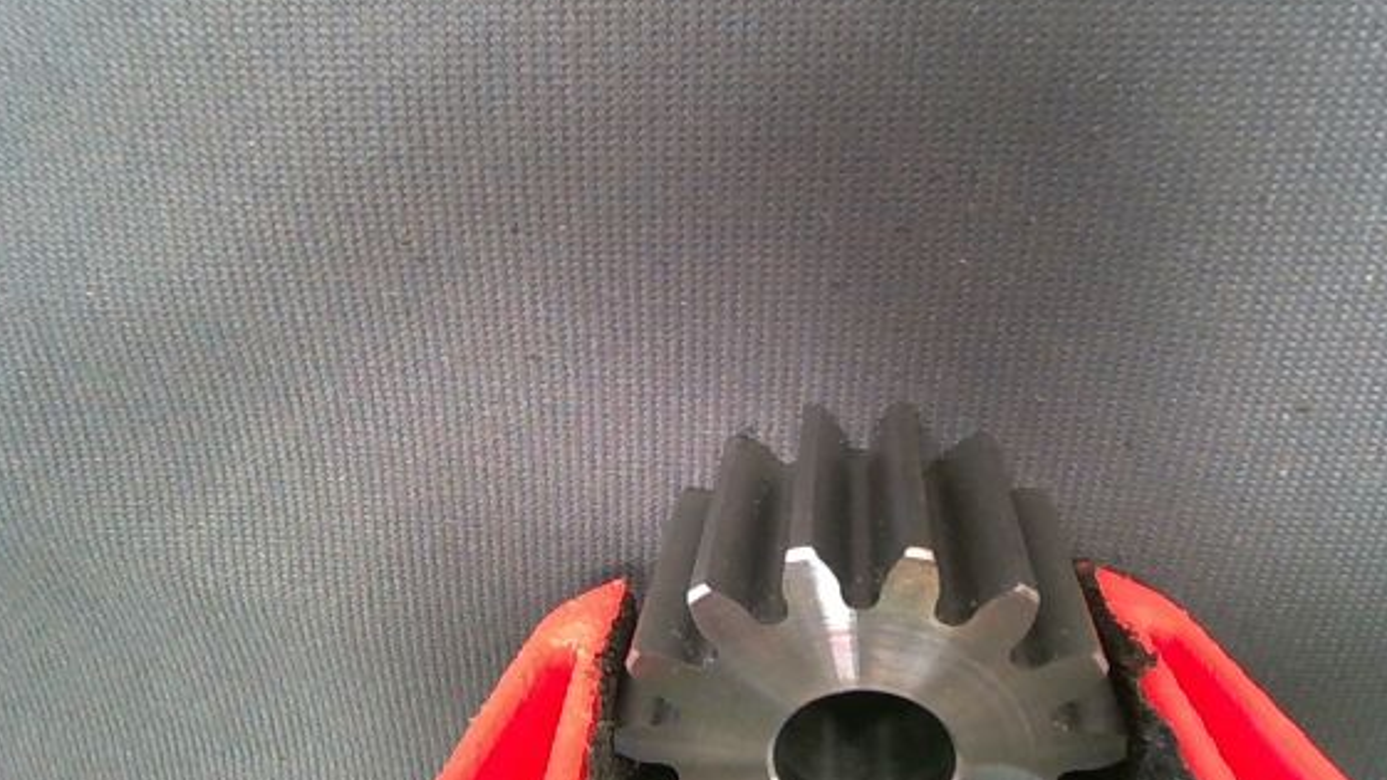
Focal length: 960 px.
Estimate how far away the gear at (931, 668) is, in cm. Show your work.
Real span ≈ 3.7 cm
Opposite edges: (633, 677), (1106, 663)
Span in the image = sqrt((1106 - 633)^2 + (677 - 663)^2) = 473 px
Depth = focal length * real span / span in the image = 960 * 3.7 / 473 = 7.5 cm
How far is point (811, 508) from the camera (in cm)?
7.5
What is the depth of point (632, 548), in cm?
10.1
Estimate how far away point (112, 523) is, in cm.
10.5
